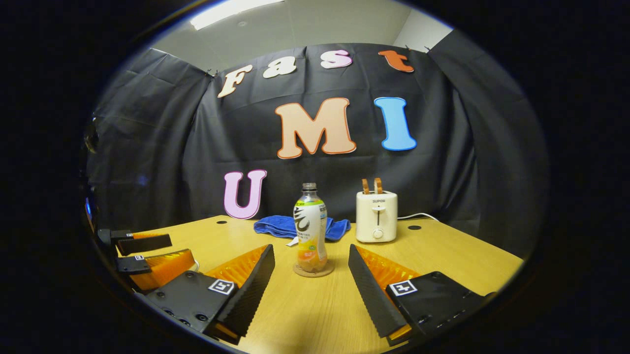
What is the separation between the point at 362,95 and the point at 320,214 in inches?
27.33

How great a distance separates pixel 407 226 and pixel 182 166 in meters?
1.298

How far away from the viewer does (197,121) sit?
30.61 inches

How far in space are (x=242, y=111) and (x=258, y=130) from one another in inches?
8.08

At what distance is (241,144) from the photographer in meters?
0.790

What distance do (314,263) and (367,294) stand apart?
239mm

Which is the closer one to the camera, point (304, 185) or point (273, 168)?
point (304, 185)

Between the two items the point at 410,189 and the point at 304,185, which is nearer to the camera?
the point at 304,185

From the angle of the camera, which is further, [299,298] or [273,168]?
[273,168]

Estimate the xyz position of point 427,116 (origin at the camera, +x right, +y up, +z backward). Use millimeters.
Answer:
(542, 357, -563)

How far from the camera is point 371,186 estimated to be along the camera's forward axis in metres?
0.630

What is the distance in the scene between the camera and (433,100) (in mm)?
549

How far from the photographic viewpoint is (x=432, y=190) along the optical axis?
566 mm

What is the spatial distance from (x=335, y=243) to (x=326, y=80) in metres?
0.876

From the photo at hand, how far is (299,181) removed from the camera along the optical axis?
73.1 cm

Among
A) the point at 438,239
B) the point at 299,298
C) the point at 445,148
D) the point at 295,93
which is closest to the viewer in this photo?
the point at 299,298

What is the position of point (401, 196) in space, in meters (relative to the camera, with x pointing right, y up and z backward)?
(0.367, -0.076, -0.605)

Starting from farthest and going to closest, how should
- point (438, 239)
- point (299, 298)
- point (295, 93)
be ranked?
point (295, 93) > point (438, 239) > point (299, 298)

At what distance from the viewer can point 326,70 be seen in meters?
0.700

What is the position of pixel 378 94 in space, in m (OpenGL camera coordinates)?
(0.307, 0.487, -0.626)

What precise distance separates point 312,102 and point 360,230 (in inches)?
27.35

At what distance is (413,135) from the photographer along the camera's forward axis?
58.5 centimetres

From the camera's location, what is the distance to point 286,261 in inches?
13.79
